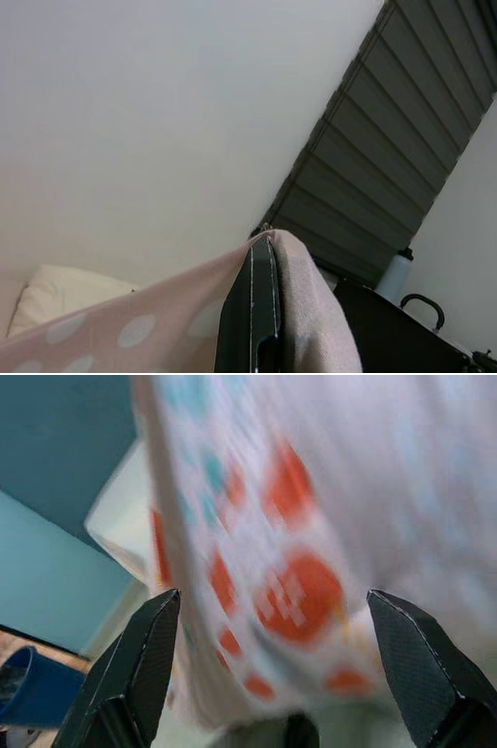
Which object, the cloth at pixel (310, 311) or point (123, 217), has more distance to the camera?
Point (123, 217)
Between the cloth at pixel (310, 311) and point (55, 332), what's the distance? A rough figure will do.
11 cm
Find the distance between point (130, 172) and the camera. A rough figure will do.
81 cm
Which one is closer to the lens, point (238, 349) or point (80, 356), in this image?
Point (238, 349)
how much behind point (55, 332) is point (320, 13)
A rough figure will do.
82 cm
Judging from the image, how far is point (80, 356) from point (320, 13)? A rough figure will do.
104 cm
